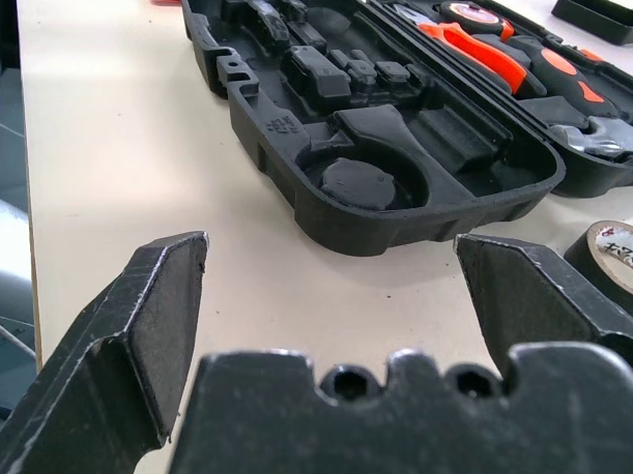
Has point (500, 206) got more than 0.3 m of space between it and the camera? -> No
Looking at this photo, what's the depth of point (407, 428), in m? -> 0.042 m
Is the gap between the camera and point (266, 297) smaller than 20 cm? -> Yes
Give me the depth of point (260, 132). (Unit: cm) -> 17.4 cm
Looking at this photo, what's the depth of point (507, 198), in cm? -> 16.7 cm
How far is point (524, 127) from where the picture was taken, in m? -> 0.215 m
